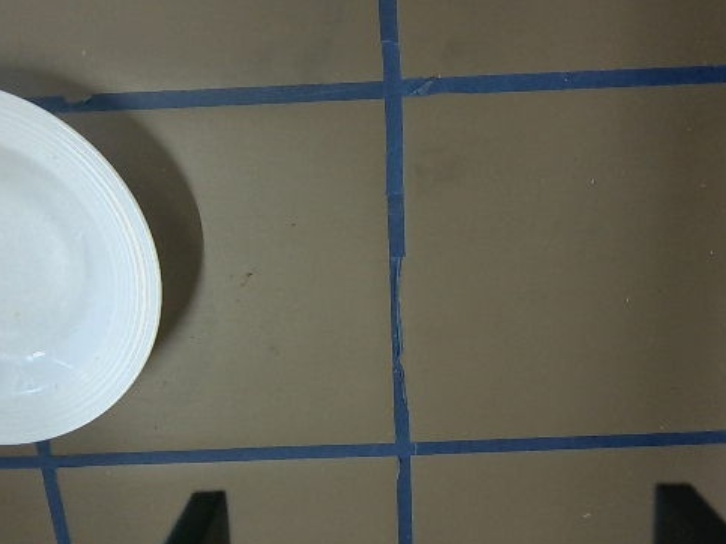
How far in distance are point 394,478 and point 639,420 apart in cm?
17.0

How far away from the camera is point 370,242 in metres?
0.429

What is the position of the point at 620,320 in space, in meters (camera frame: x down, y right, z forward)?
(0.031, 0.164, 0.439)

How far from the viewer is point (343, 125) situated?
406mm

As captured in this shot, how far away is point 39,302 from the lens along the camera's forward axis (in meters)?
0.443

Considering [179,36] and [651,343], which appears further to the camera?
[651,343]

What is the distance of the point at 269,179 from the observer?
0.418 m

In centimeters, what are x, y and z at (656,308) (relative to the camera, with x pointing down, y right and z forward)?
(2.3, 18.6, 43.5)

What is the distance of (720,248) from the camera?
42.1cm

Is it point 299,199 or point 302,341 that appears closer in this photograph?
point 299,199

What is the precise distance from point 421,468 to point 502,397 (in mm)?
76

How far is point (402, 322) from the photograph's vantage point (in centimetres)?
44.5

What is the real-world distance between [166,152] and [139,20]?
75 mm

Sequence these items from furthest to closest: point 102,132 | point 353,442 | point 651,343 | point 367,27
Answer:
point 353,442 > point 651,343 > point 102,132 > point 367,27

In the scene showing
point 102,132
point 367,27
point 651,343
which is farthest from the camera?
point 651,343

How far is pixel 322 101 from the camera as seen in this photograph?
40.2cm

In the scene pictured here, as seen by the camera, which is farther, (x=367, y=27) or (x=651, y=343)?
(x=651, y=343)

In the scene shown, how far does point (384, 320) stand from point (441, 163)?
0.108 meters

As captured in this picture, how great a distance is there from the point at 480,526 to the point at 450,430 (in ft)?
0.266

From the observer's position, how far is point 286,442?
478mm

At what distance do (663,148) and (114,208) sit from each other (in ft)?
1.049

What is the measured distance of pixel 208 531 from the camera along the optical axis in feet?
0.431

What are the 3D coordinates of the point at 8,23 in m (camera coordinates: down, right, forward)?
(-0.141, -0.200, 0.395)
